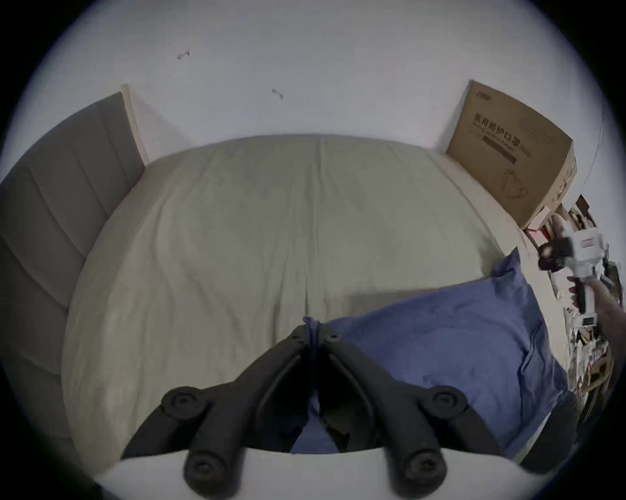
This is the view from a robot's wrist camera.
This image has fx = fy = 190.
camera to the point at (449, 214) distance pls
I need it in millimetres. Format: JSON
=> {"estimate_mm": 384}
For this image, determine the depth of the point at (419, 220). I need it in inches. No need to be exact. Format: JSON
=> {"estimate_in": 14}
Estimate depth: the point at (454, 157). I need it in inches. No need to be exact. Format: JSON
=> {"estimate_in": 29}
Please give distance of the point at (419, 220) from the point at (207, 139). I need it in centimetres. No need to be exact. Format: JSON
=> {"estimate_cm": 78}
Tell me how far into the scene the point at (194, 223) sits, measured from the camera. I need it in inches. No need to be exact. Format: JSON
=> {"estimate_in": 12}
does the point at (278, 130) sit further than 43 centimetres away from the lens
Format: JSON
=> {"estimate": true}
